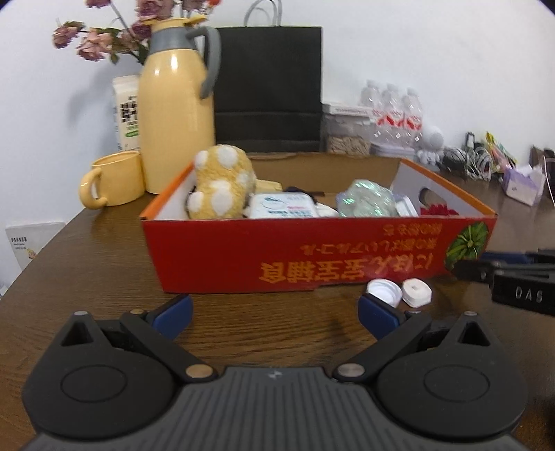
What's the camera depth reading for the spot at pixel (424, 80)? About 57.7 centimeters.
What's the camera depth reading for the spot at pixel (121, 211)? About 36.2 centimeters.
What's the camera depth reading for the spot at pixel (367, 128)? About 51.5 centimeters.
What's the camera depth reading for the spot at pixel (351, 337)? About 17.0 centimeters.
